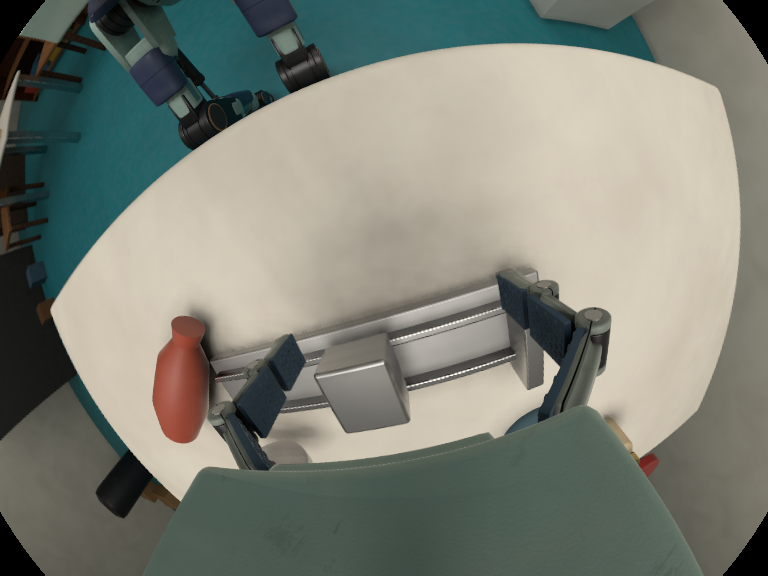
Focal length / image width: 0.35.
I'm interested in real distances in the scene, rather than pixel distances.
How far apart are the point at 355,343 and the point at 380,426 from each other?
0.074 m

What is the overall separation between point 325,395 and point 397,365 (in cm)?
6.5

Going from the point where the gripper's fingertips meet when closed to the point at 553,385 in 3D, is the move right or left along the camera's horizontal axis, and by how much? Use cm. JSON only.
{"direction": "right", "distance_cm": 4.2}

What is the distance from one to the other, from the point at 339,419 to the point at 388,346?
76mm

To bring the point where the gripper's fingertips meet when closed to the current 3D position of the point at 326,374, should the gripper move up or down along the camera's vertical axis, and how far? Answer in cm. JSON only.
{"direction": "down", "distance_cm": 4.3}

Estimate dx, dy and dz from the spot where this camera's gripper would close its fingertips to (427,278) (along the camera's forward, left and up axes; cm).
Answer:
(6.5, -3.1, 3.0)

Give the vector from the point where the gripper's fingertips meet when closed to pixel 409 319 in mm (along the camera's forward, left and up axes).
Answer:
(61, -15, -5)

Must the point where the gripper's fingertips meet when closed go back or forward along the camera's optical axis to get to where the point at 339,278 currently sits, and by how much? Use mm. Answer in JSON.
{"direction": "forward", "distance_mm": 68}

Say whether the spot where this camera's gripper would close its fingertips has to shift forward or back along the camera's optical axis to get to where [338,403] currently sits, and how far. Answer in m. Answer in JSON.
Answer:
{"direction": "forward", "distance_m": 0.029}

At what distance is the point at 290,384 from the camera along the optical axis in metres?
0.150

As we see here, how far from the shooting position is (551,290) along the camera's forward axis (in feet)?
0.369

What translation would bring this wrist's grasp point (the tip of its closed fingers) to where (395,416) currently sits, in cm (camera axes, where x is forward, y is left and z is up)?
(3.1, -0.2, -8.2)

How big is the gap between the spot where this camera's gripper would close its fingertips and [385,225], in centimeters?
9.1

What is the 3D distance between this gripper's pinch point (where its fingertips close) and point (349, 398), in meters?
0.077

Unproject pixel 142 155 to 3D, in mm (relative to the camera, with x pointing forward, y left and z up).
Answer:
(845, 1228, 674)

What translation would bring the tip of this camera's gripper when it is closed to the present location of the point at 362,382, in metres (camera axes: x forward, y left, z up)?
(0.021, 0.023, -0.048)

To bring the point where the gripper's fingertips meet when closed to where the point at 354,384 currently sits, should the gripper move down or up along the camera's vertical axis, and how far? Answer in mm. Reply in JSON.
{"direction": "down", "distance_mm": 50}

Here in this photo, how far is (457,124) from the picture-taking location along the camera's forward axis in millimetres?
192

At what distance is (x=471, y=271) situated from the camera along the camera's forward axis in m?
0.230

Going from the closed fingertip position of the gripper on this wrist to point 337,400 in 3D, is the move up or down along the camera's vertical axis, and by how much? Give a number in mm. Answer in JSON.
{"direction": "down", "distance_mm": 67}
